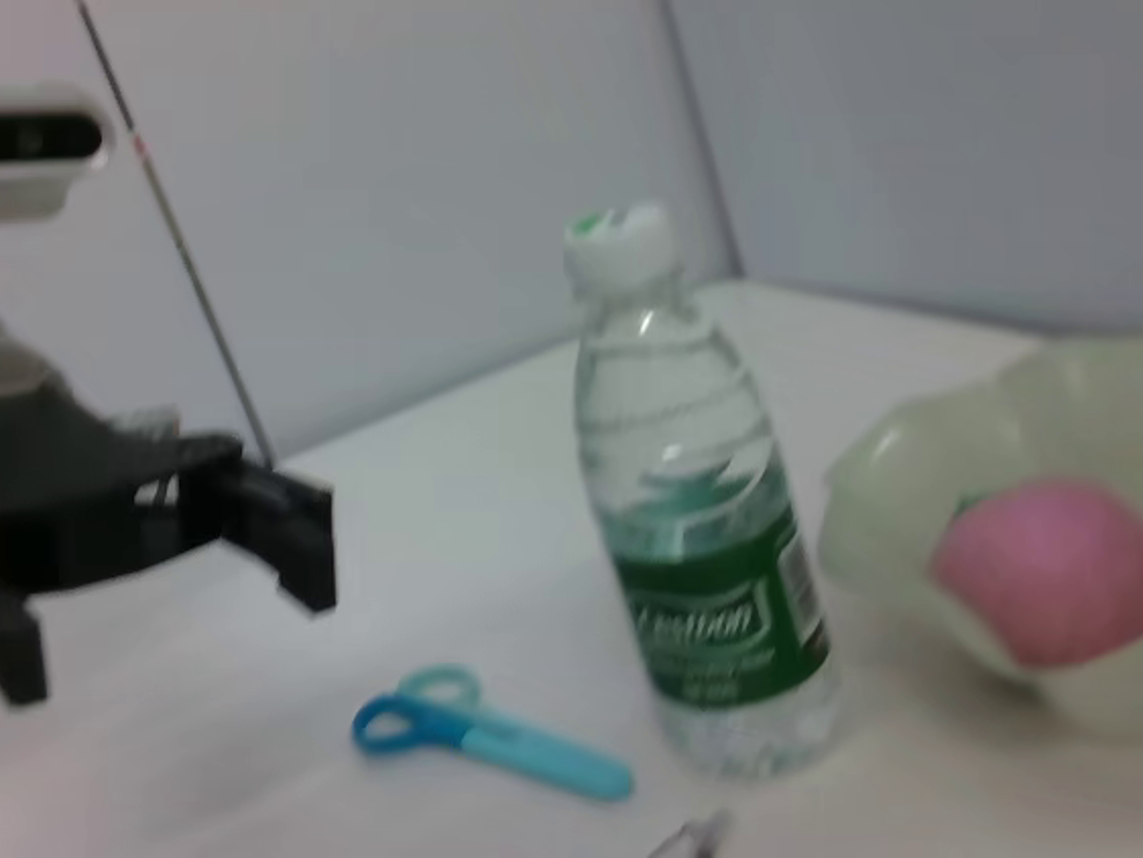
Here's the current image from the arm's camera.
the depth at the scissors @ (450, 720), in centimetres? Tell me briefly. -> In this image, the depth of the scissors @ (450, 720) is roughly 44.6cm.
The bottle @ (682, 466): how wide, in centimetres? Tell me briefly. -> In reality, the bottle @ (682, 466) is 5.6cm wide.
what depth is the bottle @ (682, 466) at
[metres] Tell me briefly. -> The camera sees the bottle @ (682, 466) at a depth of 0.349m.
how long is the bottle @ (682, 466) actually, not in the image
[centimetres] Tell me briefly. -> In the real world, the longest dimension of the bottle @ (682, 466) is about 17.7cm.
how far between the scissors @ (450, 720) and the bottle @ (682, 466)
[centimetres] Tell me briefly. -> The direct distance between the scissors @ (450, 720) and the bottle @ (682, 466) works out to 15.6cm.
